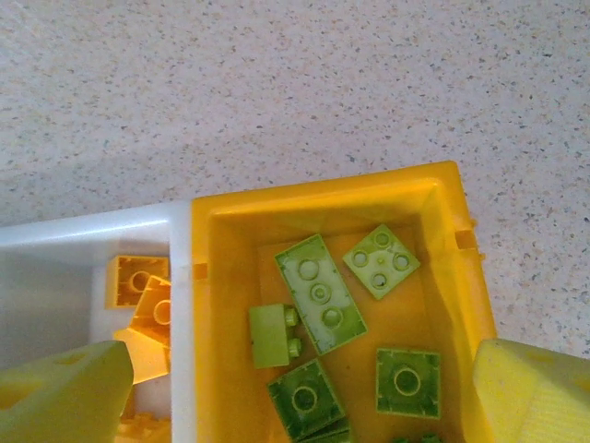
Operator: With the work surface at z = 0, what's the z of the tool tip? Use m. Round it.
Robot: 0.13
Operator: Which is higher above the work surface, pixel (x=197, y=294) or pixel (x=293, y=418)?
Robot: pixel (x=197, y=294)
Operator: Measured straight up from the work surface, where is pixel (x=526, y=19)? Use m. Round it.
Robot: 0.00
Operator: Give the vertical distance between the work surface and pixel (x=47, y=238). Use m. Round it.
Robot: 0.08
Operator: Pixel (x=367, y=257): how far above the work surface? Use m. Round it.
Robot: 0.02
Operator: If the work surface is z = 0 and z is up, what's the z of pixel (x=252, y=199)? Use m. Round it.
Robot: 0.08
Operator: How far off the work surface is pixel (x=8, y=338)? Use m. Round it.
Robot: 0.06
